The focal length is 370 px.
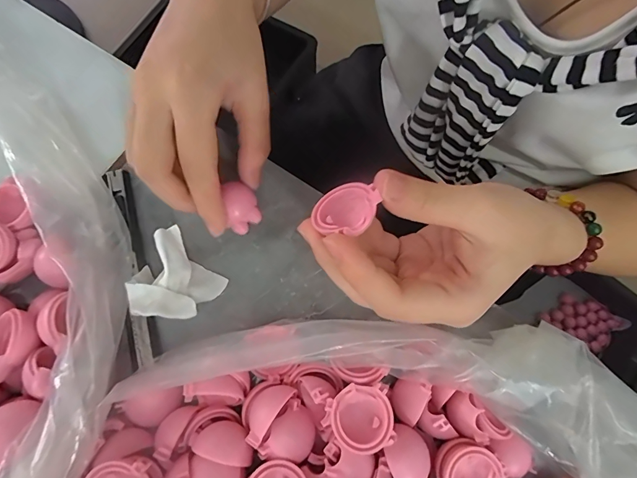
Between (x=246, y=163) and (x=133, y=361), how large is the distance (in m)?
0.130

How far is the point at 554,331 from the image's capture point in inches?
7.73

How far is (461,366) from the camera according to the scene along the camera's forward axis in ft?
0.586

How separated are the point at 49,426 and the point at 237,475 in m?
0.083

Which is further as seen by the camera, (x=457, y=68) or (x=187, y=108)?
(x=457, y=68)

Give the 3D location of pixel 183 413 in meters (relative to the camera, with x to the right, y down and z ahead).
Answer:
(-0.069, 0.089, 0.192)

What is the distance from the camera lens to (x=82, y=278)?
194mm

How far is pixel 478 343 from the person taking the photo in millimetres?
189

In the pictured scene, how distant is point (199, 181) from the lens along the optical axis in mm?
201

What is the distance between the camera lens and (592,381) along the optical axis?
18.3cm

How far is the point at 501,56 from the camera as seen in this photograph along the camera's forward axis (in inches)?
8.50

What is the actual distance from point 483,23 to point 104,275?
0.870 feet

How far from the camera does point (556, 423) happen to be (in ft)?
0.620

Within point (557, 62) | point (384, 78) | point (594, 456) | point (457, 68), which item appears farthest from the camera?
point (384, 78)

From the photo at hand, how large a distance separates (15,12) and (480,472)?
1.342 ft

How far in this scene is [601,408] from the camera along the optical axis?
0.587 feet

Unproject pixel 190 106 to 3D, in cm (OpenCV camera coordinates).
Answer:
(-6.3, -6.5, 18.4)

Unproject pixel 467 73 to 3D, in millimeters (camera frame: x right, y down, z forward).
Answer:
(95, -106, 239)

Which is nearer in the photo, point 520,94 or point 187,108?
point 187,108

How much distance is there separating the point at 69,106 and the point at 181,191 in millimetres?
105

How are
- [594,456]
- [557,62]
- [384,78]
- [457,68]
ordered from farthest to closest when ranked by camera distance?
[384,78]
[457,68]
[557,62]
[594,456]

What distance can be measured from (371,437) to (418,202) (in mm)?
111

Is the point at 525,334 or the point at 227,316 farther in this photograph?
the point at 227,316
